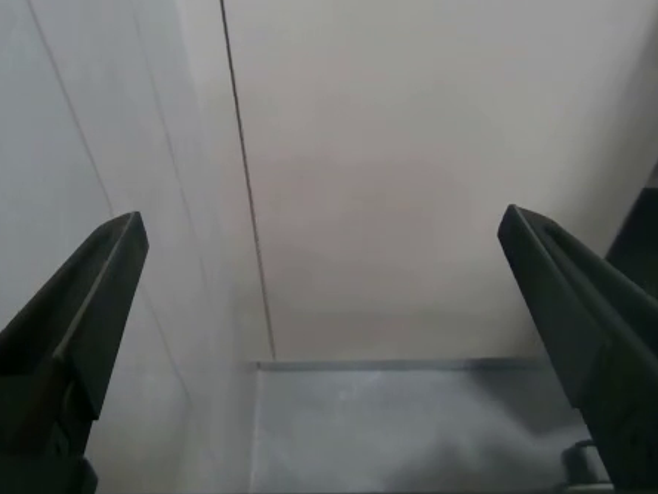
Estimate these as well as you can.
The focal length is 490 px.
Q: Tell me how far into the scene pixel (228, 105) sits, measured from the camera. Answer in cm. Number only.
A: 38.8
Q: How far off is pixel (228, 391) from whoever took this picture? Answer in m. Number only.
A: 0.496
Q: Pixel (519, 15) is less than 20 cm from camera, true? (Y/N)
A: N
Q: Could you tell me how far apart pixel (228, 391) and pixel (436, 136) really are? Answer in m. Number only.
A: 0.323
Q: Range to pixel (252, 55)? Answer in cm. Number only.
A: 36.1
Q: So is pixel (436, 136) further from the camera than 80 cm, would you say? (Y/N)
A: N
